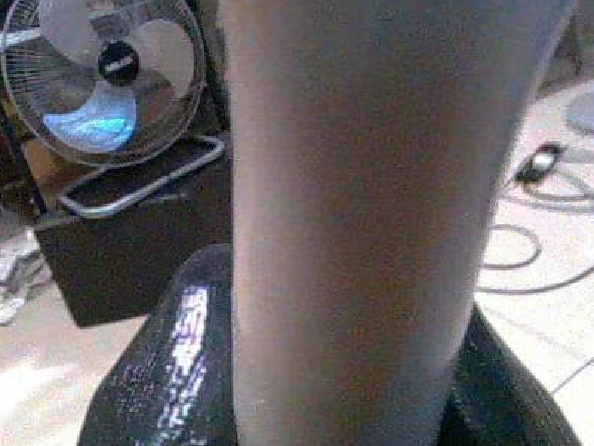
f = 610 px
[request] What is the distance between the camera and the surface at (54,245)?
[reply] 1261 mm
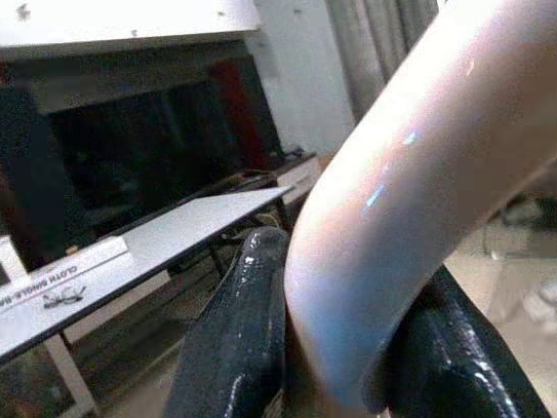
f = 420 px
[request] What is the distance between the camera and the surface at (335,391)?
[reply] 68 mm
